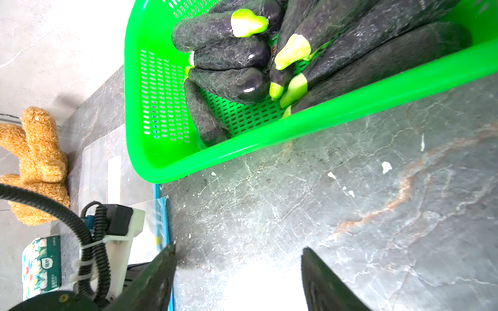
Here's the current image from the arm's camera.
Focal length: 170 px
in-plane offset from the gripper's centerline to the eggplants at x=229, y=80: Left by 0.02 m, up by 0.07 m.
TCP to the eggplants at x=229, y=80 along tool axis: 0.17 m.
